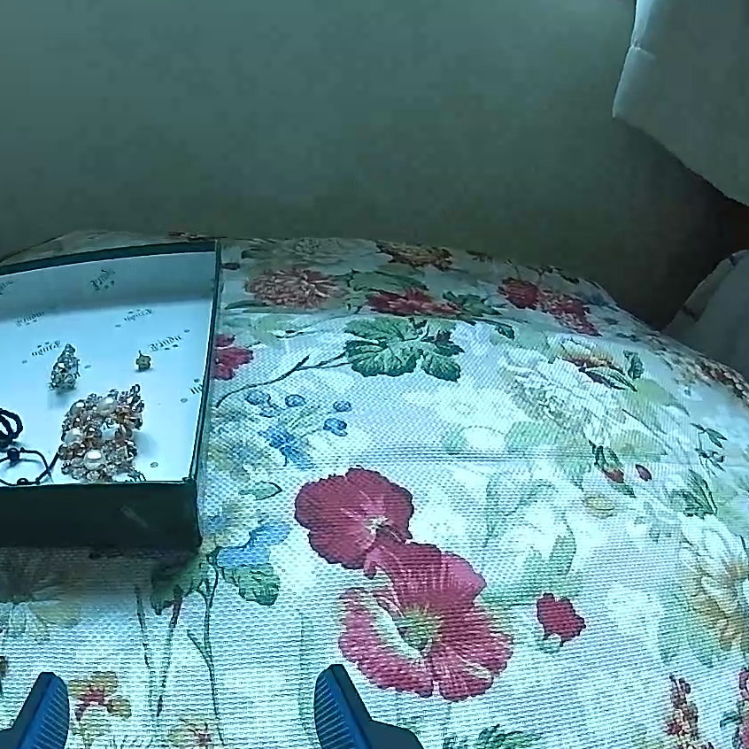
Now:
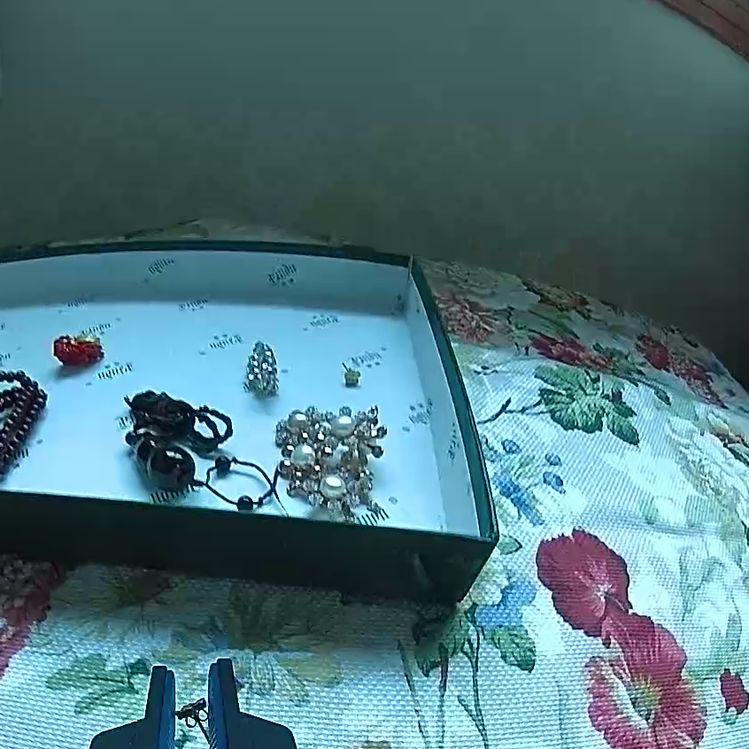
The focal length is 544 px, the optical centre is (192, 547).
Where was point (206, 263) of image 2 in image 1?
[37, 280]
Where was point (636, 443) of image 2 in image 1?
[455, 378]
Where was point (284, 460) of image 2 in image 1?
[62, 444]
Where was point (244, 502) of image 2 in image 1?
[20, 483]
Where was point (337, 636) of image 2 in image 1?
[82, 585]
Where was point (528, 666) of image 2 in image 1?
[268, 600]
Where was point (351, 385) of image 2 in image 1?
[142, 369]
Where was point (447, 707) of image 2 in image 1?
[175, 641]
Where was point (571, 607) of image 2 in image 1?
[330, 542]
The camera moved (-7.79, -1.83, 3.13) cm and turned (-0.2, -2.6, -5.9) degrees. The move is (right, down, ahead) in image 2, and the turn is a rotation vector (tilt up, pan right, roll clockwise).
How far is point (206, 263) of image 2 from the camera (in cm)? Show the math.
Match in image 1: (37, 280)
Lens distortion: too large to triangulate
Estimated depth ≈ 29.1 cm
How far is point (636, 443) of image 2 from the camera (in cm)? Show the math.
Match in image 1: (455, 378)
Lens distortion: too large to triangulate
Estimated depth ≈ 21.1 cm
